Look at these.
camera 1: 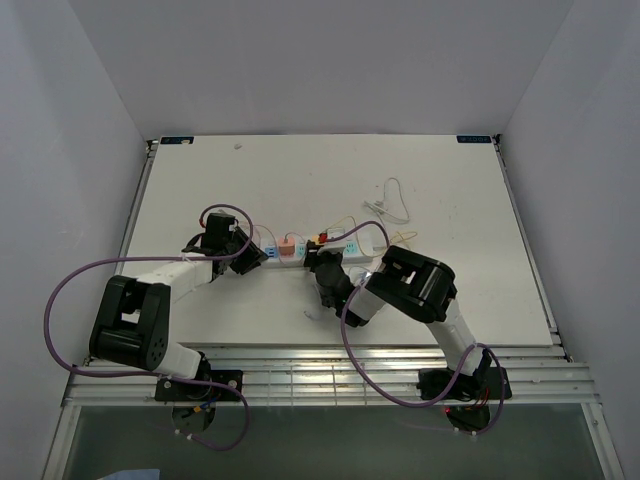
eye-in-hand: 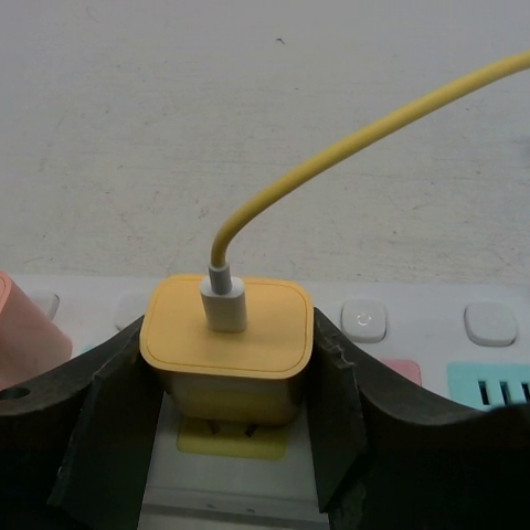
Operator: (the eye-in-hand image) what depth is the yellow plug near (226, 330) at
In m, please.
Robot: Somewhere near 0.108 m.
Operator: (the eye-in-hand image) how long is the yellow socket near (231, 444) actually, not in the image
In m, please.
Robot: Estimated 0.034 m.
